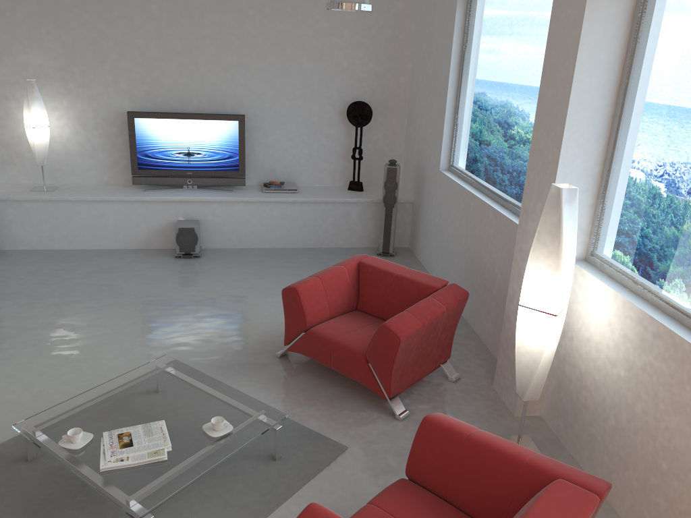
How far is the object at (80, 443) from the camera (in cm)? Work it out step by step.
Opposite edges: (59, 440), (91, 440)
True size ≈ 17.6 cm
Apparent size = 91 − 59 = 32 px
Focal length ≈ 600 px
Distance = focal length × true size / apparent size = 600 × 17.6 / 32 = 330.0 cm
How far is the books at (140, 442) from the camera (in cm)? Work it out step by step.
Opposite edges: (100, 452), (170, 439)
True size ≈ 39.5 cm
Apparent size = √((170 − 100)² + (452 − 439)²) = 71 px
Distance = focal length × true size / apparent size = 600 × 39.5 / 71 = 333.8 cm
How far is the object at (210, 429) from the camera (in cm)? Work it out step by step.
Opposite edges: (205, 433), (229, 423)
True size ≈ 15.2 cm
Apparent size = √((229 − 205)² + (433 − 423)²) = 26 px
Distance = focal length × true size / apparent size = 600 × 15.2 / 26 = 350.8 cm
